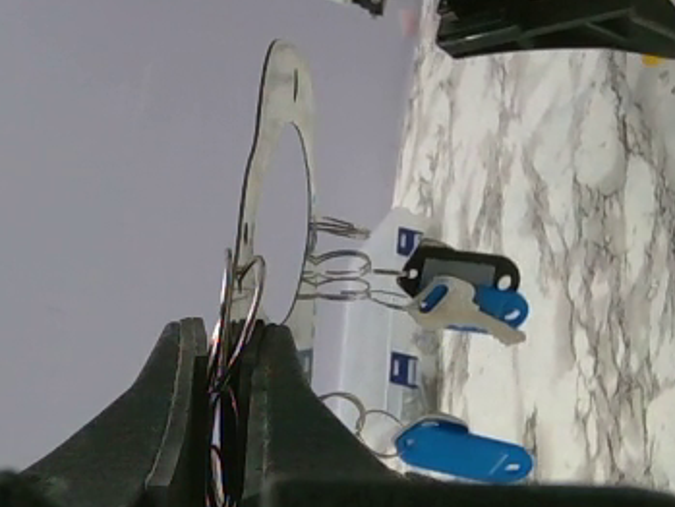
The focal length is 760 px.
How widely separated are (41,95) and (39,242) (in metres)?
0.16

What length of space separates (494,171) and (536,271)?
12.7 cm

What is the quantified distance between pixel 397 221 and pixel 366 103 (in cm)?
24.8

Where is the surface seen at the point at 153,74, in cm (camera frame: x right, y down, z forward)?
(-19.9, -19.4, 80.4)

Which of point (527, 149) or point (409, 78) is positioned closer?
point (527, 149)

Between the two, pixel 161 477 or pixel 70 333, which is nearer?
pixel 161 477

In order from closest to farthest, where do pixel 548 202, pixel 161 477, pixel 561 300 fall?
1. pixel 161 477
2. pixel 561 300
3. pixel 548 202

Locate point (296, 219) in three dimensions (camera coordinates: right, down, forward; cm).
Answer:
(-4.5, -3.7, 82.0)

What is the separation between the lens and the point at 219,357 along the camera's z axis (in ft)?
0.42

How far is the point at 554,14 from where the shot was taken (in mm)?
368

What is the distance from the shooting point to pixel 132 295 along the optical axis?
29.49 inches

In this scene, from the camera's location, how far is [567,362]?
18.31 inches

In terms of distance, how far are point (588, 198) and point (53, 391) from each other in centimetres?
51.0

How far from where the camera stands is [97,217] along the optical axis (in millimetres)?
754

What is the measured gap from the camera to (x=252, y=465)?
3.15 inches

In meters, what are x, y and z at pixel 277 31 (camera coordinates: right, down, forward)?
(-0.069, -0.254, 0.865)

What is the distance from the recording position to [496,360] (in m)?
0.55

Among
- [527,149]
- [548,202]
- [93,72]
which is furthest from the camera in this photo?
[93,72]

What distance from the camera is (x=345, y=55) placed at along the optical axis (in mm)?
889

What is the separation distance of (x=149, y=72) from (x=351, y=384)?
0.39 meters

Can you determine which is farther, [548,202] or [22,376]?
[22,376]

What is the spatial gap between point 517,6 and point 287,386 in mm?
318

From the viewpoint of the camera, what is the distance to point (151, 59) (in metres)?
0.81
